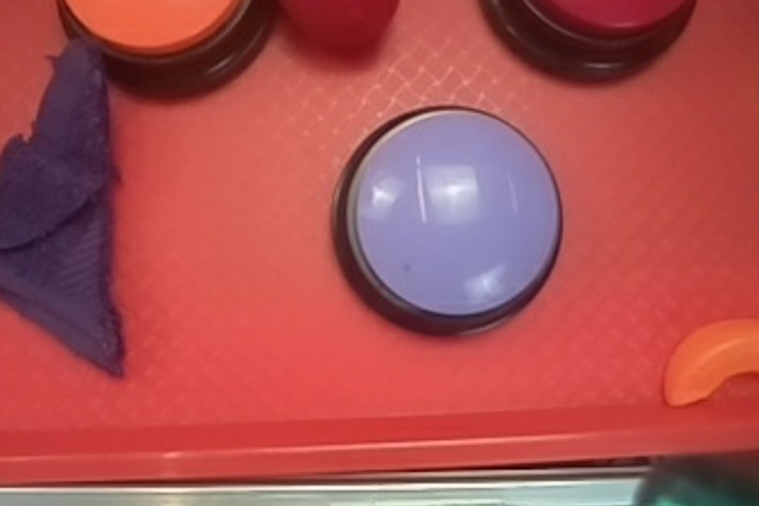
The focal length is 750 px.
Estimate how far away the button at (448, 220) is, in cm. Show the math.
Actual size ~ 8.0 cm
Edges: (335, 220), (561, 220)
Size in the image = 561 - 335 = 226 px
Depth = focal length * actual size / size in the image = 750 * 8.0 / 226 = 26.5 cm
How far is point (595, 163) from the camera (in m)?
0.292
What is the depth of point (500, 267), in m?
0.261
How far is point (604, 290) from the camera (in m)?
0.290
